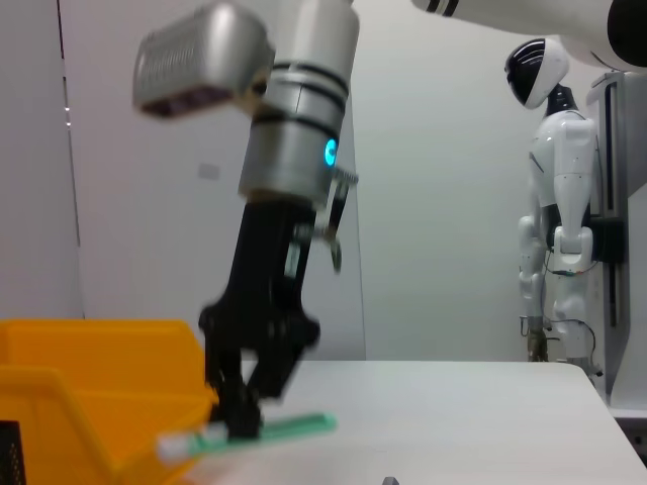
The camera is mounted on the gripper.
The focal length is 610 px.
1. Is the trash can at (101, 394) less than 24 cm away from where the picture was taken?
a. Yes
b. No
b
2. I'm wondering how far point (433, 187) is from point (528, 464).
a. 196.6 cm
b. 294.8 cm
a
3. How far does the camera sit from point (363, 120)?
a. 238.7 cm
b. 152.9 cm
a
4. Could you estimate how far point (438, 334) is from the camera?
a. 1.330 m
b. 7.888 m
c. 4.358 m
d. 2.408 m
d
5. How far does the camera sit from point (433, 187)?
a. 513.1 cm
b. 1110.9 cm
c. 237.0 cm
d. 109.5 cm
c
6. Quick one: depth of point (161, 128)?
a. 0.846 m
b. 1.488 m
a
